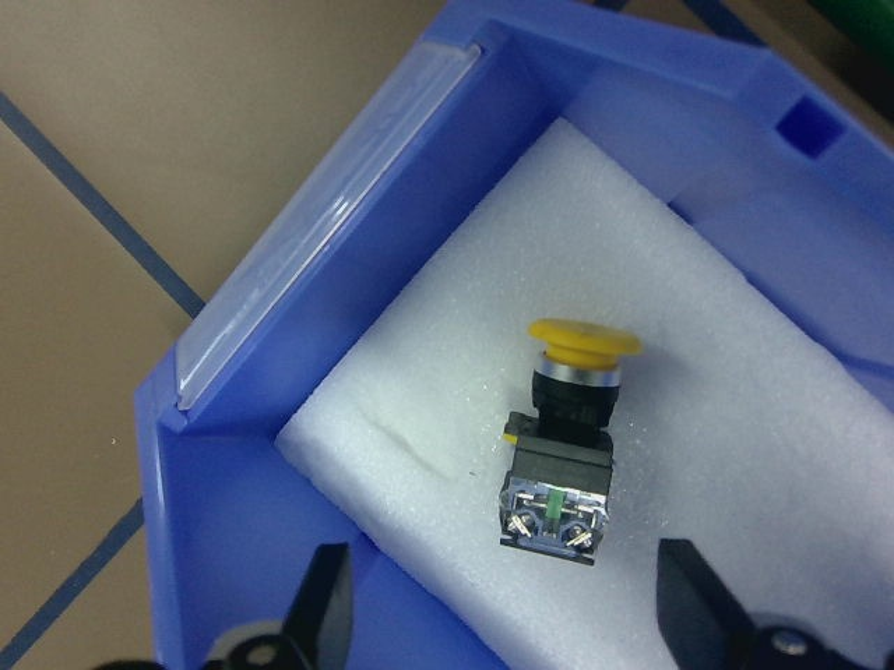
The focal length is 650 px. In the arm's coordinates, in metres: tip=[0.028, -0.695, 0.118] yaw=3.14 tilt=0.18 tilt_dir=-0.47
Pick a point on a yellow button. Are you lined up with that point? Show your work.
Yellow button: at (581, 345)
Where the gripper would land: (516, 503)
Gap right in the picture ≈ 0.022 m
Gap up in the picture ≈ 0.053 m
Picture right, in the arm's axes = (cos(yaw), sin(yaw)) = (cos(3.14), sin(3.14)) = (-1.000, 0.002)
Picture up, in the arm's axes = (-sin(yaw), cos(yaw)) = (-0.002, -1.000)
Move = gap right × picture right + gap up × picture up = 0.022 × (-1.000, 0.002) + 0.053 × (-0.002, -1.000) = (-0.022, -0.053) m
New position = tip + move = (0.028, -0.695) + (-0.022, -0.053) = (0.006, -0.748) m
Length of the move = √((-0.022)² + (-0.053)²) = 0.057 m
Lined up (within 0.02 m)? 0.057 ≥ 0.02, so no
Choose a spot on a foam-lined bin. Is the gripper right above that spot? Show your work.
Foam-lined bin: at (731, 138)
Where the gripper would land: (516, 503)
Gap right in the picture ≈ 0.053 m
Gap up in the picture ≈ 0.100 m
Picture right, in the arm's axes = (cos(yaw), sin(yaw)) = (cos(3.14), sin(3.14)) = (-1.000, 0.002)
Picture up, in the arm's axes = (-sin(yaw), cos(yaw)) = (-0.002, -1.000)
Move = gap right × picture right + gap up × picture up = 0.053 × (-1.000, 0.002) + 0.100 × (-0.002, -1.000) = (-0.053, -0.100) m
New position = tip + move = (0.028, -0.695) + (-0.053, -0.100) = (-0.025, -0.795) m
Length of the move = √((-0.053)² + (-0.100)²) = 0.113 m
Lined up (within 0.02 m)? 0.113 ≥ 0.02, so no
